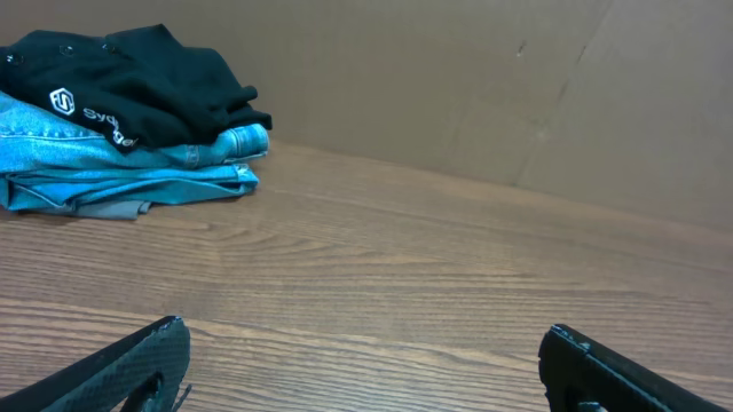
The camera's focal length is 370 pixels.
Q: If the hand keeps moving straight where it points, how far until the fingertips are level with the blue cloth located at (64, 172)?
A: 226 mm
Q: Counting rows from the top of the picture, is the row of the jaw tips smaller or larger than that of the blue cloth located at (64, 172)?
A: Larger
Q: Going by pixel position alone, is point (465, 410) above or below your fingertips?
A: Below
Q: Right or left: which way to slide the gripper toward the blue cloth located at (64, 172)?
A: Left
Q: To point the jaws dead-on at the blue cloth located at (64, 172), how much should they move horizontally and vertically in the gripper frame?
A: Left 261 mm, down 40 mm
